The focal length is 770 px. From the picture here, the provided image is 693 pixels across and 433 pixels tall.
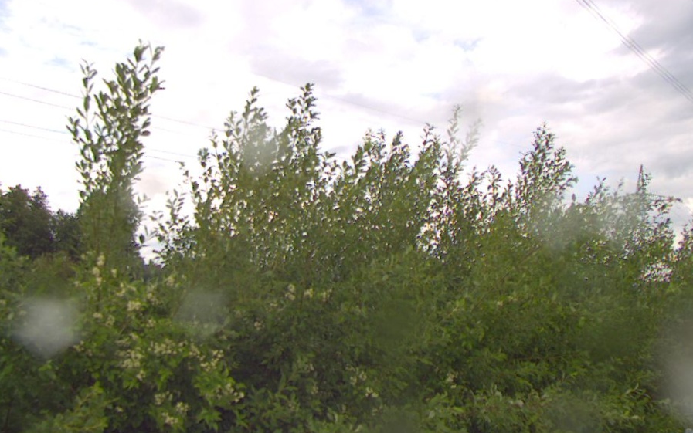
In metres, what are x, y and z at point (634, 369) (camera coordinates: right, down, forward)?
(3.42, 1.78, 9.64)

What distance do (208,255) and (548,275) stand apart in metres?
2.95

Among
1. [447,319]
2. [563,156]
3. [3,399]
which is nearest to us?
[3,399]

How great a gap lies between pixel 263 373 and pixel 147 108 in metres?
1.87

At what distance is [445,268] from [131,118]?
369 cm

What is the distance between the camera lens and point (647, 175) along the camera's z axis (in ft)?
35.9

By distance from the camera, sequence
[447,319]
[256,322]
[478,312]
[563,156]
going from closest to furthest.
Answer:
[256,322] < [447,319] < [478,312] < [563,156]

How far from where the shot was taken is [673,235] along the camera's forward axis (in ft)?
32.4

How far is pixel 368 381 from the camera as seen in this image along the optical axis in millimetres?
5305

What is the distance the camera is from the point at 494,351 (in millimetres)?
6399

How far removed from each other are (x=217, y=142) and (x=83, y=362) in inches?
169

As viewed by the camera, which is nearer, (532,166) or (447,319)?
(447,319)

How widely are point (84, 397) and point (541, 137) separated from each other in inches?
277

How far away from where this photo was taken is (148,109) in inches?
173

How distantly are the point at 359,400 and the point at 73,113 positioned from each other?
2.91m

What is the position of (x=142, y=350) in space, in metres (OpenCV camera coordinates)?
(-1.14, 0.72, 4.15)

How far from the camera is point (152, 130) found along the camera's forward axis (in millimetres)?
4152

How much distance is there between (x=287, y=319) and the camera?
5.04m

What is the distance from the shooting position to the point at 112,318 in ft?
15.9

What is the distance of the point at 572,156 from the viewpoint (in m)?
10.4

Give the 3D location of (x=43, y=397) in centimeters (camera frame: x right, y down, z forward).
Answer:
(-169, 97, 405)

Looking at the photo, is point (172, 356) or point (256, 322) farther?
point (256, 322)
